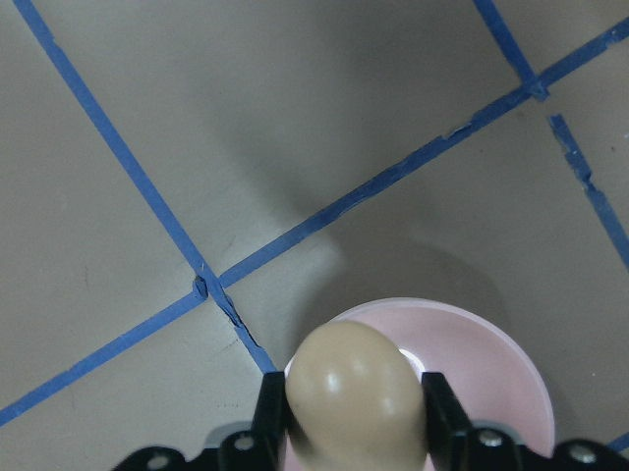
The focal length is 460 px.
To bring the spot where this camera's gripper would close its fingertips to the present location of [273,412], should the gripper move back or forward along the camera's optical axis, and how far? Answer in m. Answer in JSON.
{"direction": "back", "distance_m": 0.030}

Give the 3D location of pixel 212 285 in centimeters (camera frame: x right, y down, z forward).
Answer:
(-6.9, 3.2, 30.1)

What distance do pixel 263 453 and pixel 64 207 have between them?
252 mm

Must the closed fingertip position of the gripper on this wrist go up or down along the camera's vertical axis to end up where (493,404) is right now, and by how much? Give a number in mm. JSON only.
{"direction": "down", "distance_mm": 44}

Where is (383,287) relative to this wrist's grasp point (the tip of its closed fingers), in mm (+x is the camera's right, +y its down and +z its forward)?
(31, -25, 138)

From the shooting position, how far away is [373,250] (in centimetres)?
29.5

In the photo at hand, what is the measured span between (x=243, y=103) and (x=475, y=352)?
20.9 cm

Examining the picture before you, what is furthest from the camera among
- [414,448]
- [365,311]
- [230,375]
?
[230,375]

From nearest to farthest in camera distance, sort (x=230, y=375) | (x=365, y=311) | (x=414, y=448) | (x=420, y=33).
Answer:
(x=414, y=448)
(x=365, y=311)
(x=420, y=33)
(x=230, y=375)

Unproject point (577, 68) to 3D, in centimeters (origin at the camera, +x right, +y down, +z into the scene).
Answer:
(15.9, -10.3, 27.7)

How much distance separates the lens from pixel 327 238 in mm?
295

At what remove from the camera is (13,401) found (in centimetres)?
31.5

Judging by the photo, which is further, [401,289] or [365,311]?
[401,289]

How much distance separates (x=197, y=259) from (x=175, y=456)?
20.1 cm

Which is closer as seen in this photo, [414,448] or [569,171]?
[414,448]

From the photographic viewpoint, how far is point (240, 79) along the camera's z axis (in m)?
0.284

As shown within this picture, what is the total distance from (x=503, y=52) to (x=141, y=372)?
312mm

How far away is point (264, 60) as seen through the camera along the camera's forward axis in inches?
11.10

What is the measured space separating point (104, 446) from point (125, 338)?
0.082 metres

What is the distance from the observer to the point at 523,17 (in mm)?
274

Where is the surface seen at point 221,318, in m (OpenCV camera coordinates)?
(-0.064, 0.054, 0.304)

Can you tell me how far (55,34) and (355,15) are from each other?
187mm

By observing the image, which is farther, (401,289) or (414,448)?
(401,289)

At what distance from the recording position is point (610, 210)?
0.944 feet

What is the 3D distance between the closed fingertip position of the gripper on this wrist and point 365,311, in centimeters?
9.2

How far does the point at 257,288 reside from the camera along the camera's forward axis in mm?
301

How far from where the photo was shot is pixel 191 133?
289mm
